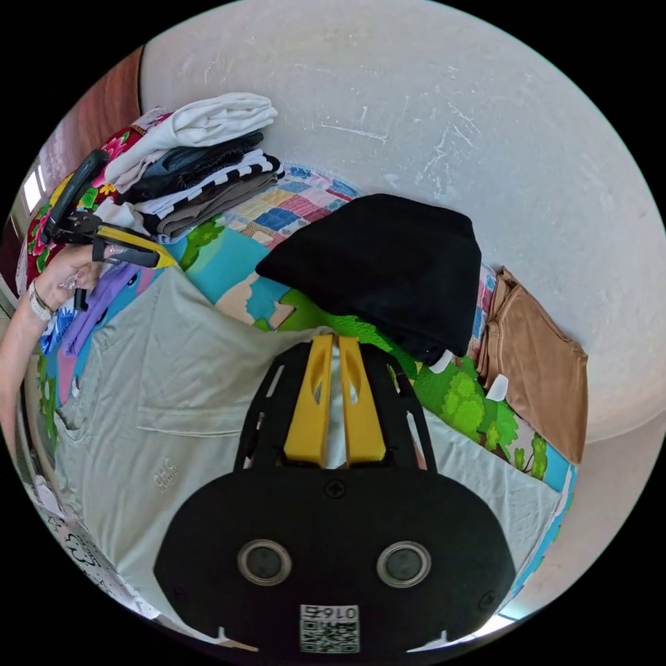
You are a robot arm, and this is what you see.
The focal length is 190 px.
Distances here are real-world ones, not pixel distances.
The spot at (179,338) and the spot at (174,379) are 7 cm apart.
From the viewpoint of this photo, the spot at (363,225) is 34 cm away.
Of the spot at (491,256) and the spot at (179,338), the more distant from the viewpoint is the spot at (491,256).
